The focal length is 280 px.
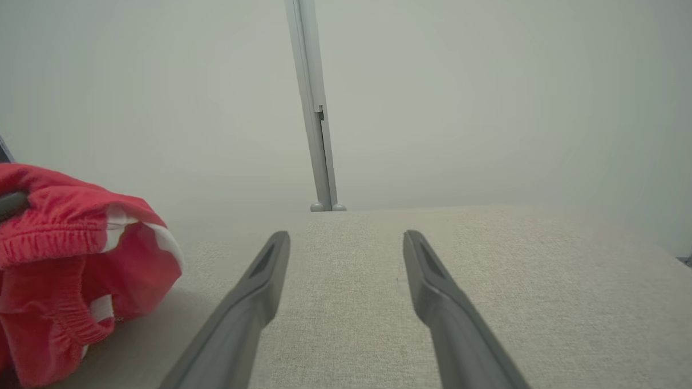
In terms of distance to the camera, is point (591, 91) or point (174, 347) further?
point (591, 91)

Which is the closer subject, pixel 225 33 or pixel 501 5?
pixel 501 5

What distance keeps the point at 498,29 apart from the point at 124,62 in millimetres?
864

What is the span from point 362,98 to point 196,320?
0.558m

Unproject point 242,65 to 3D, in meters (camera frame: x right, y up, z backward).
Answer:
(-0.243, 0.303, -0.673)

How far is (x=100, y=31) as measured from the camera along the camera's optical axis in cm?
66.9

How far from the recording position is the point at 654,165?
0.635 metres

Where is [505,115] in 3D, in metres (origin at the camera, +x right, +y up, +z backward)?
(0.355, 0.176, -0.639)

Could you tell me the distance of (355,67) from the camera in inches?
25.09

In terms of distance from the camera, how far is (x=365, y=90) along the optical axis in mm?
653

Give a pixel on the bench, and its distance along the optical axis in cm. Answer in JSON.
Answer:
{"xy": [519, 271], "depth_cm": 29.3}

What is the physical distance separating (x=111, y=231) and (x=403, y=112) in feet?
2.001

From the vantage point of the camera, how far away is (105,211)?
0.516ft

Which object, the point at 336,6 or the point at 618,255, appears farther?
the point at 336,6

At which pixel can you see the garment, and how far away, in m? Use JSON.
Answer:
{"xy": [63, 225], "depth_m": 0.137}

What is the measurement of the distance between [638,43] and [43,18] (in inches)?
52.80

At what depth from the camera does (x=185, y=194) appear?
2.741ft

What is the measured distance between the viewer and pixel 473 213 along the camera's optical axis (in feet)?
1.422

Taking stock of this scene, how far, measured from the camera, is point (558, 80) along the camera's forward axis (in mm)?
597
